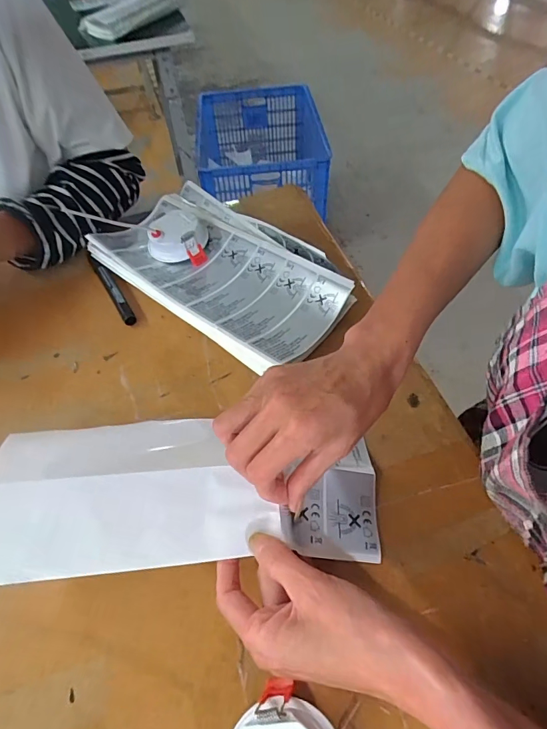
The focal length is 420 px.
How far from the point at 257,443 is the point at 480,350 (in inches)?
46.31

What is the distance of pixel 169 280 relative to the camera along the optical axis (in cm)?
46.8

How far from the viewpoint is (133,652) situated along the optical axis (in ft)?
0.917

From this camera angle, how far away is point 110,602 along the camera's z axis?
296 mm

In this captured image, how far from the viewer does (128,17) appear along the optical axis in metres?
1.129

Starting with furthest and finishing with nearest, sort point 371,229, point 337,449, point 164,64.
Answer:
point 371,229, point 164,64, point 337,449

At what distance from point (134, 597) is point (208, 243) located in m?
0.376

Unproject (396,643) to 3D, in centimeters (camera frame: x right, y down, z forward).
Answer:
(6.2, 14.0, 21.2)

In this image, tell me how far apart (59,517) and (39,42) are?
1.716 feet

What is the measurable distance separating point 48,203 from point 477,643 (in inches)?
23.58

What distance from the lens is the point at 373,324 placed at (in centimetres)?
30.2

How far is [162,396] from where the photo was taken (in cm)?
40.6

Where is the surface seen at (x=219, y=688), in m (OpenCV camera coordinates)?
(-0.034, 0.204, 0.265)

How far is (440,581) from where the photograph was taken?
0.293m

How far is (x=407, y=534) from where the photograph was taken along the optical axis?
31.6 centimetres

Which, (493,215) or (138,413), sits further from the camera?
(138,413)

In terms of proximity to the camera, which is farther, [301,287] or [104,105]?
[104,105]

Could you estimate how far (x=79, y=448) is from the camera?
0.333m

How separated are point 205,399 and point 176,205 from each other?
0.961 feet

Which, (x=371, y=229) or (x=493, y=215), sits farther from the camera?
(x=371, y=229)

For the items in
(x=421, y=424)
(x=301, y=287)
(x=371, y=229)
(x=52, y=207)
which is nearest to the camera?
(x=421, y=424)

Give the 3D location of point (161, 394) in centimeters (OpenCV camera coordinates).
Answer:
(-10.9, 2.9, 40.7)

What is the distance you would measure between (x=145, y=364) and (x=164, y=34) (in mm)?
1119
